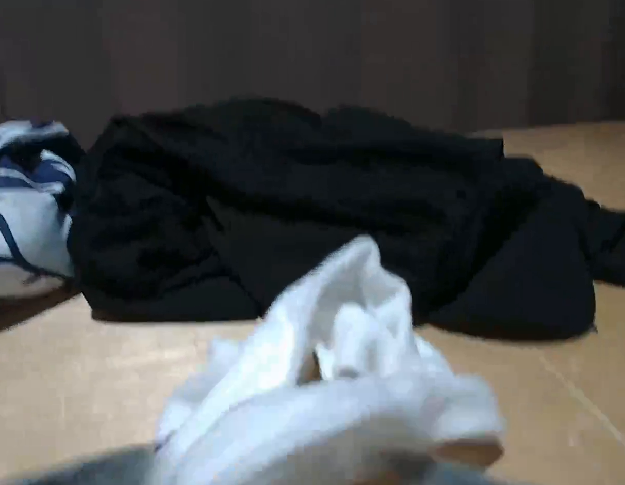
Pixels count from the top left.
Can you tell me whether the spot at (351,89) or the spot at (39,367) is closer to the camera?
the spot at (39,367)

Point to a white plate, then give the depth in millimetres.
not in frame

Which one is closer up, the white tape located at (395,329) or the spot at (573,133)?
no white tape in this image

At which pixel can you see a small garment, and how far away, in millimetres?
(323,431), 94 mm

Where along the depth axis is the spot at (398,321), counting from the camera?
156 mm

